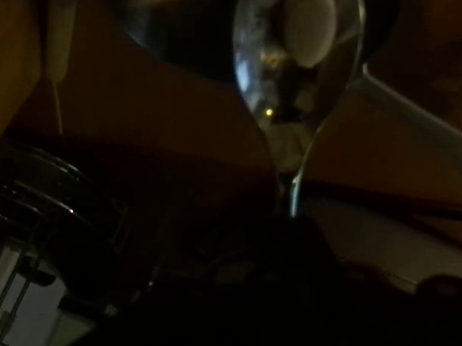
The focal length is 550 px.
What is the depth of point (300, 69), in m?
0.147
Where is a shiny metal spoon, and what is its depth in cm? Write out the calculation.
Position in the image: (291, 94)
Edges: (239, 90), (344, 90)
Span in pixels = 344 - 239 = 105 px
Physical span: about 2.8 cm
Distance = focal length * physical span / span in pixels = 550 * 2.8 / 105 = 14.7 cm
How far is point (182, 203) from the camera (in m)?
0.420
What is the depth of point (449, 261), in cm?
30.9
